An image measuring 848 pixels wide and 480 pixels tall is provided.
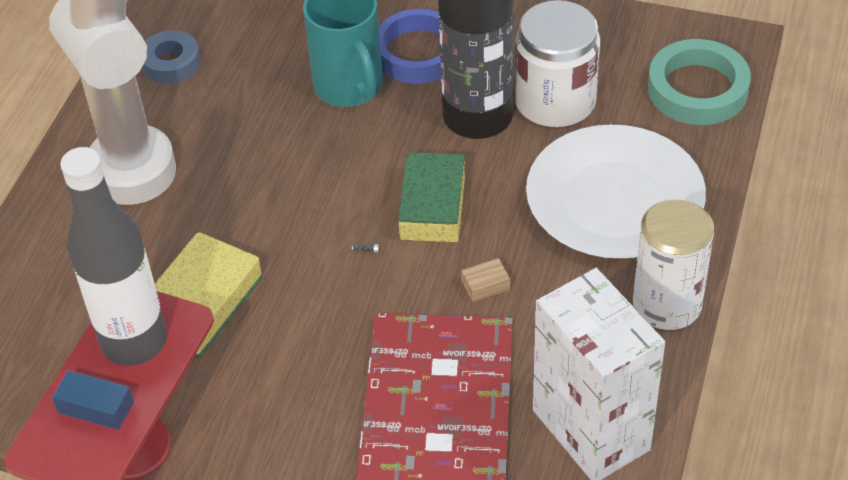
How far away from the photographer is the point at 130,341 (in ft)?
4.43

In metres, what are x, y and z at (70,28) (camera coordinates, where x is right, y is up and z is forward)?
(-0.333, 0.199, 1.485)

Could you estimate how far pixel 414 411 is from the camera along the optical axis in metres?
1.45

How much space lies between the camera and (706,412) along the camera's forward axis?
230.9 cm

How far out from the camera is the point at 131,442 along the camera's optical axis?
52.25 inches

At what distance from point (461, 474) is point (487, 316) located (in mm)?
185

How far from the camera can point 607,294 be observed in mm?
1326

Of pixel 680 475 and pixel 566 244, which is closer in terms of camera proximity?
pixel 680 475

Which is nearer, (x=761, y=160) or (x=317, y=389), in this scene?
(x=317, y=389)

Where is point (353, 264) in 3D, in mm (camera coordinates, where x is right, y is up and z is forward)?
(-70, -24, 1573)

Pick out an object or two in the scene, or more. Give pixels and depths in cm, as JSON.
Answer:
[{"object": "plate", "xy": [608, 186], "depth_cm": 162.1}, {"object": "block", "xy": [93, 400], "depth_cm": 132.8}]

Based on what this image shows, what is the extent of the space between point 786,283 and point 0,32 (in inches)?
58.32

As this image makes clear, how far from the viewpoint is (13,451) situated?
1.33m

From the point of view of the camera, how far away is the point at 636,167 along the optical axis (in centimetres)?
163.7

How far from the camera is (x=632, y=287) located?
5.057 feet

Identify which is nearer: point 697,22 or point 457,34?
point 457,34

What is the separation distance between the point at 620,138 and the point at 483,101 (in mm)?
149

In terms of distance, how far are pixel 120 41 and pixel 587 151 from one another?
0.49 m
